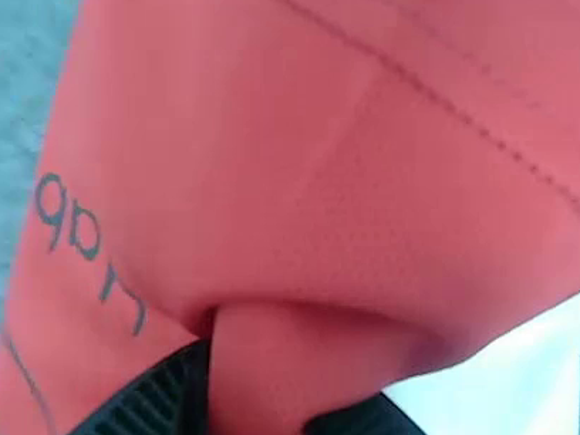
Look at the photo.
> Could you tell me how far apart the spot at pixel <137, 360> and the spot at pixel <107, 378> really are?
0.4 inches.
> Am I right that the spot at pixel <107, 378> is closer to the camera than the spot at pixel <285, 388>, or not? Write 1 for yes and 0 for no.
0
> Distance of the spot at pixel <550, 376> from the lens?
7.5 inches.
